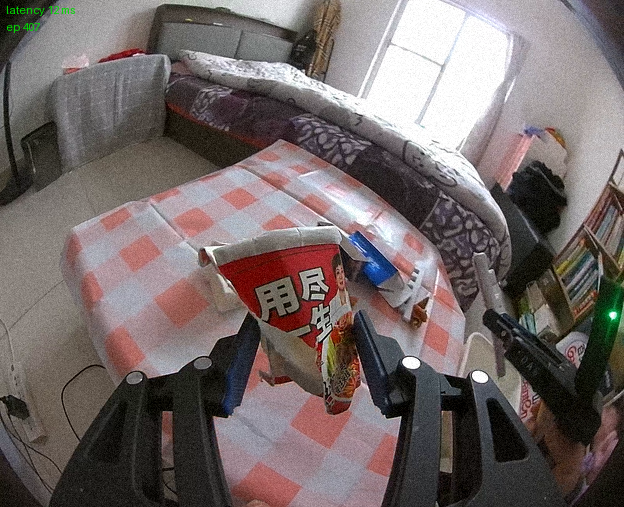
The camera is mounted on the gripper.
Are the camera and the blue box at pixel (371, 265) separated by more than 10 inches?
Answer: Yes
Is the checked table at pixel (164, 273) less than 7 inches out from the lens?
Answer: No
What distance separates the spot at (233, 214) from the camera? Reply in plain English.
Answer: 16.2 inches from the camera.
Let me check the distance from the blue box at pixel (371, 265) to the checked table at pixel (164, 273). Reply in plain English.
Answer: It comes to 12.4 inches.
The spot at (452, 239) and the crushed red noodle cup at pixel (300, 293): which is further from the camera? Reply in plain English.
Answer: The spot at (452, 239) sits farther back.
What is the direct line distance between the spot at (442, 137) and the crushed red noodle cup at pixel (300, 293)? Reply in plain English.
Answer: About 108.8 inches apart.
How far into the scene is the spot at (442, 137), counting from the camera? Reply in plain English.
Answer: About 80.4 inches.
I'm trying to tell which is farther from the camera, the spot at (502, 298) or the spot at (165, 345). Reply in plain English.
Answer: It would be the spot at (502, 298).
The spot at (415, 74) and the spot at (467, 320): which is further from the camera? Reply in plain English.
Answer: It would be the spot at (415, 74).
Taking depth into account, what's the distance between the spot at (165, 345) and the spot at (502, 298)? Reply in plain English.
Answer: Around 58.1 inches.
